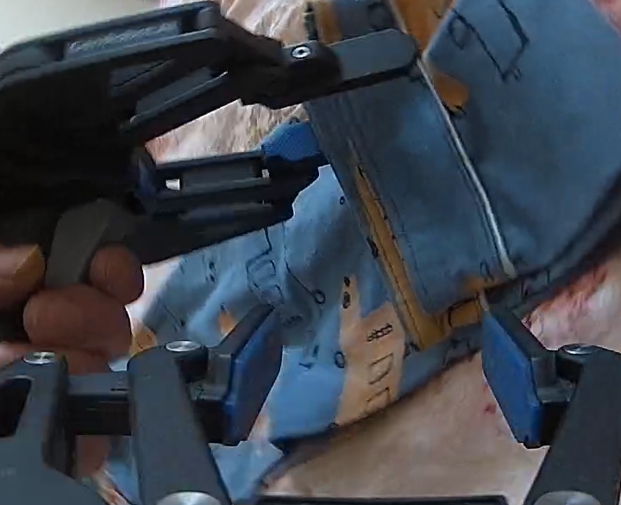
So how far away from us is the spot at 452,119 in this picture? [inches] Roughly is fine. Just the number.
6
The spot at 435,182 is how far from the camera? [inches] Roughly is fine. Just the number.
7
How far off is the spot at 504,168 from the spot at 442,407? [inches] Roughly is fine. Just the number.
3
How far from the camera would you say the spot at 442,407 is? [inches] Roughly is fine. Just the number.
7
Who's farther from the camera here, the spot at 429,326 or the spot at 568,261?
spot at 429,326
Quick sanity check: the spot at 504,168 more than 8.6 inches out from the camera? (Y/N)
N.
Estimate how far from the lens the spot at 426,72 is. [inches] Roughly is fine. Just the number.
7
